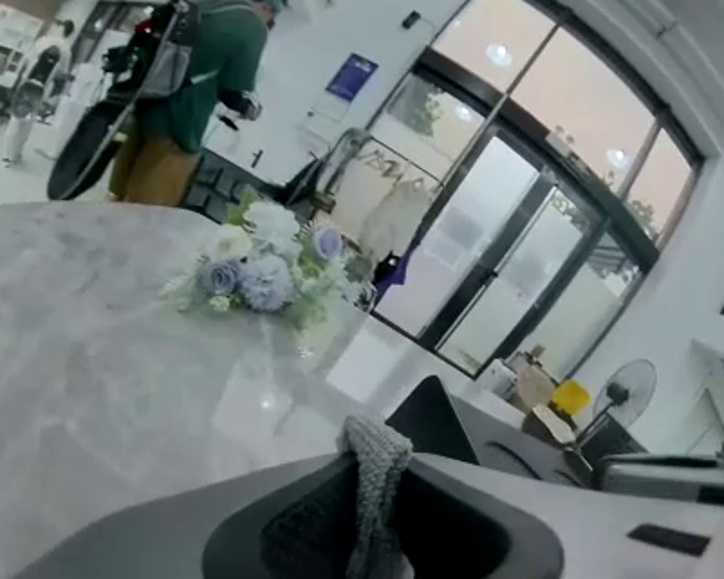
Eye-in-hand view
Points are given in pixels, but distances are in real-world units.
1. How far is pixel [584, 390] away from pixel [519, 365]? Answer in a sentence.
A straight line from pixel [584, 390] to pixel [519, 365] would be 0.95 metres long.
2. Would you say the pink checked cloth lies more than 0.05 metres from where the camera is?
I'd need a view that shows the pink checked cloth, and this one doesn't.
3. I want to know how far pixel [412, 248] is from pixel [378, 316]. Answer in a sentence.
Measured point to point, pixel [412, 248] and pixel [378, 316] are 0.85 metres apart.
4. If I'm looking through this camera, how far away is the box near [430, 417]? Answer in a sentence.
From where the picture was taken, the box near [430, 417] is about 0.19 metres away.
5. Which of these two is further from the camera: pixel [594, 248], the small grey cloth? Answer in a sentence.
Between pixel [594, 248] and the small grey cloth, the greater distance from the camera belongs to pixel [594, 248].
